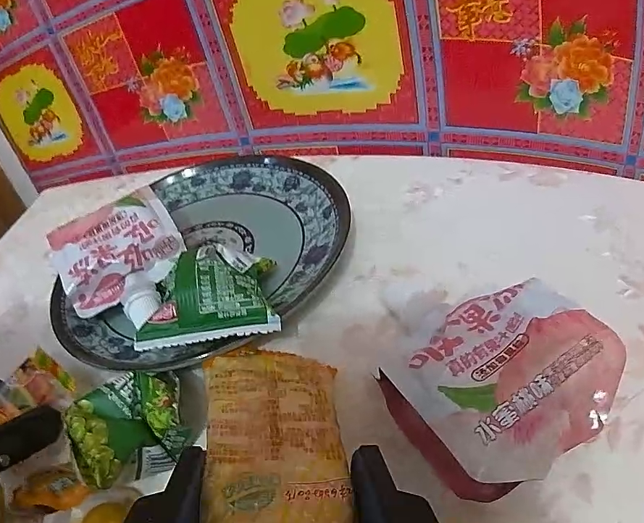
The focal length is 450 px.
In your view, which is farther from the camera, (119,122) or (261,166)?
(119,122)

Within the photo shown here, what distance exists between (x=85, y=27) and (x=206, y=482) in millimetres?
362

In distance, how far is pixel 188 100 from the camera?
33.2 centimetres

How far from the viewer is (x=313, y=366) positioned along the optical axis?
136mm

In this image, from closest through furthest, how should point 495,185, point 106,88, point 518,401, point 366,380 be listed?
point 518,401
point 366,380
point 495,185
point 106,88

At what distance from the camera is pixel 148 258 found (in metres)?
0.22

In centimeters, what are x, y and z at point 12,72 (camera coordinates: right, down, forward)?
(-29.4, -20.5, 33.6)

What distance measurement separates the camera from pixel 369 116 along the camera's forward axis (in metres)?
0.31

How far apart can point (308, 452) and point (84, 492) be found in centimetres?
9.7

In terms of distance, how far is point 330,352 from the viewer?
18.3 centimetres

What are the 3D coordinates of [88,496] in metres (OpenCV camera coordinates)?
(-0.088, 0.086, 0.133)

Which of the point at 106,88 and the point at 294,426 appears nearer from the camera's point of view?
the point at 294,426

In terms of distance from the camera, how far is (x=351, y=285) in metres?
0.21

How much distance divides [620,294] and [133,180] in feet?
1.16

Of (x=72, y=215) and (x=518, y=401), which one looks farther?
(x=72, y=215)

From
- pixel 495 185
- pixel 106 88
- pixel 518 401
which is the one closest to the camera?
pixel 518 401

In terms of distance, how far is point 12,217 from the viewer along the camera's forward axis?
1.537 ft

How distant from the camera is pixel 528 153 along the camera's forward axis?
0.28 meters

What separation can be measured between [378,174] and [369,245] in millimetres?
70

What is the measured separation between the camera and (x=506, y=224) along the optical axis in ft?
0.73

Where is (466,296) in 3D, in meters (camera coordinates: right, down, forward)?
(0.065, 0.014, 0.193)

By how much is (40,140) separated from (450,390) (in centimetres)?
45.8

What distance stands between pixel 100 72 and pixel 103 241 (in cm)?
20.4
